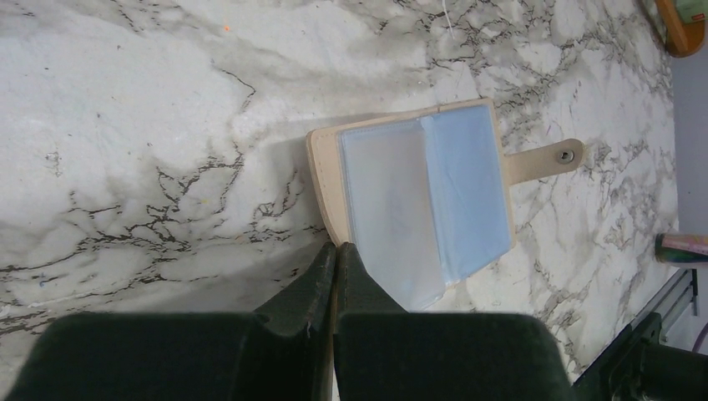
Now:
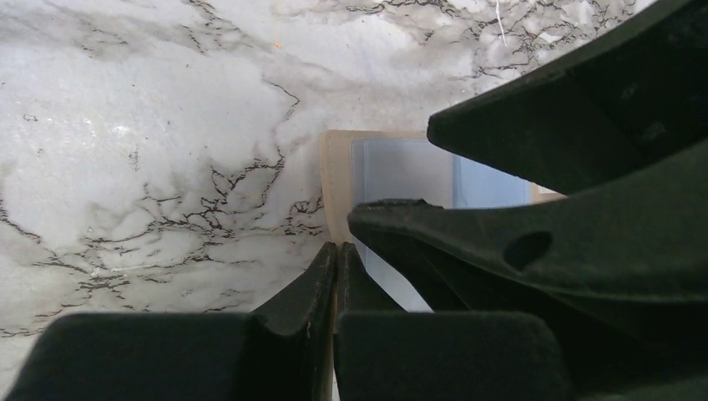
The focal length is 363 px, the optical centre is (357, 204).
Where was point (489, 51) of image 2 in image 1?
[440, 43]
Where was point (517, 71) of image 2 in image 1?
[465, 64]
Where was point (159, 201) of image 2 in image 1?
[91, 213]
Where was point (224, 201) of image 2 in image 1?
[175, 208]
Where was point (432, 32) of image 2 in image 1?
[387, 22]
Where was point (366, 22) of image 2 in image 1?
[321, 7]
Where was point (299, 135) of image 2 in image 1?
[258, 129]
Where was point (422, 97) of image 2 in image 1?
[381, 88]
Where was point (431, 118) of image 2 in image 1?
moved
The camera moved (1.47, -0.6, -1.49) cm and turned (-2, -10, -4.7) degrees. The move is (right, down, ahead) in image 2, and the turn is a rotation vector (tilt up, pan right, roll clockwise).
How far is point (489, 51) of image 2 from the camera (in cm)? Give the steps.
Same point in image 1: (440, 43)
Lens distortion: small
With the camera's turn undone = (440, 43) rotated by (2, 10, 4.7) degrees = (527, 28)
Disparity in x = 527 - 489 = 38 px
Pixels from centre = 527 - 357 = 170 px
Depth = (focal length · move right - pixels from centre · move ahead) / disparity = (363 · 1.47 - 170 · (-1.49)) / 38 = (533.61 - (-253.3)) / 38 = 786.91 / 38 = 20.7 cm
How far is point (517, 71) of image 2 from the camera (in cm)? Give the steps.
Same point in image 1: (465, 64)
Lens distortion: small
With the camera's turn undone = (465, 64) rotated by (2, 10, 4.7) degrees = (554, 51)
Disparity in x = 554 - 517 = 37 px
Pixels from centre = 554 - 357 = 197 px
Depth = (focal length · move right - pixels from centre · move ahead) / disparity = (363 · 1.47 - 197 · (-1.49)) / 37 = (533.61 - (-293.53)) / 37 = 827.14 / 37 = 22.4 cm
